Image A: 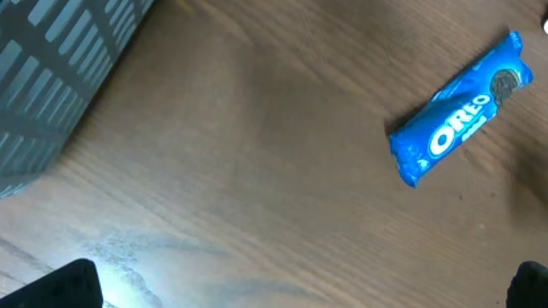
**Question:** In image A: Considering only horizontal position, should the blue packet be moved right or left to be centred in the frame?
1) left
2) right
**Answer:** 1

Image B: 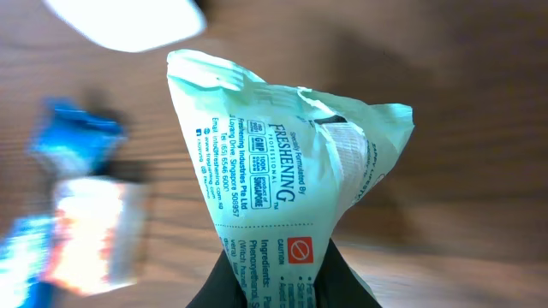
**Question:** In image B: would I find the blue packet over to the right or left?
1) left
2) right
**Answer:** 1

